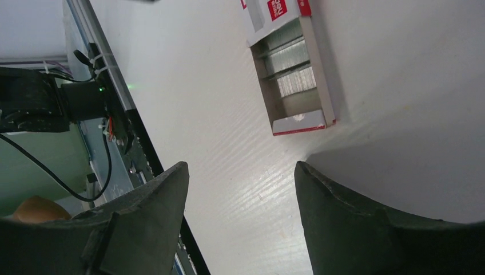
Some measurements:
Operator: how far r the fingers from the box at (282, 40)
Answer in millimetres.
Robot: 75 millimetres, roughly.
